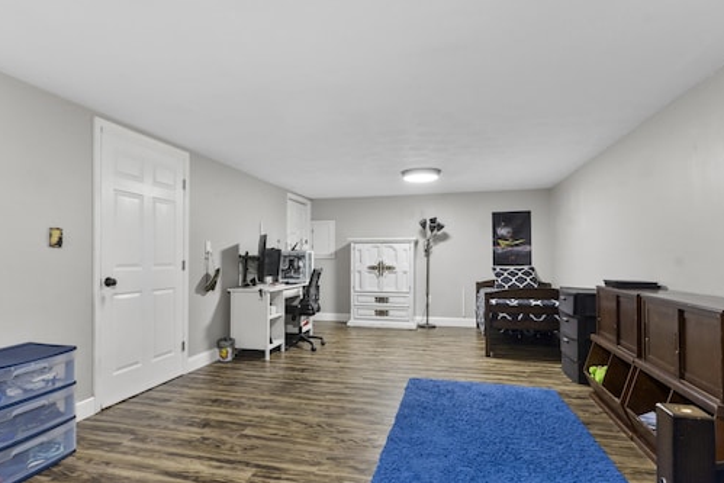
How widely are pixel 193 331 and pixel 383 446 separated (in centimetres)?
258

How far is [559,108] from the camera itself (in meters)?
3.25

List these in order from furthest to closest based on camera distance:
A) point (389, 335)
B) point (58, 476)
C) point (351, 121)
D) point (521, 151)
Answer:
point (389, 335) → point (521, 151) → point (351, 121) → point (58, 476)

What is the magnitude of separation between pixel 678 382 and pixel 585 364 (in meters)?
1.43

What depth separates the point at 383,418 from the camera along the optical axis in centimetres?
296

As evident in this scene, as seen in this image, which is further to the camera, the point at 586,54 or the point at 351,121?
the point at 351,121

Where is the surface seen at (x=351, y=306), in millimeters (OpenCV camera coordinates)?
(-196, 1153, 7168)

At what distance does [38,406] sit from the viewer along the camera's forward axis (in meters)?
2.16

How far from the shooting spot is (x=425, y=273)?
7.33 metres

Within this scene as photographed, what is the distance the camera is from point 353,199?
7680mm

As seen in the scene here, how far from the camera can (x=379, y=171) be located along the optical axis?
5444mm

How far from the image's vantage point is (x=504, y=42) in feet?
7.43

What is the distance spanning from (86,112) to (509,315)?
15.5 feet

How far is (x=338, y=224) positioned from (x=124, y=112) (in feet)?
15.9

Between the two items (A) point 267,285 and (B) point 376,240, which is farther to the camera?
(B) point 376,240

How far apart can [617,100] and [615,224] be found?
5.00 ft

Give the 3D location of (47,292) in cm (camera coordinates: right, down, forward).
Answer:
(-212, 34, 264)

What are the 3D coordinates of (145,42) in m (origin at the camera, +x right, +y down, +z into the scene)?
(-1.15, -1.05, 2.16)

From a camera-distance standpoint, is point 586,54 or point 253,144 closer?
point 586,54

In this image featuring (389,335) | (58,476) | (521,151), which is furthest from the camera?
(389,335)

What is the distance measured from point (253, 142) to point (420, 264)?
4189 mm

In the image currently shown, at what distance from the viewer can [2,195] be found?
7.80 ft

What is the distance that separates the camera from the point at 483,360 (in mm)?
4770
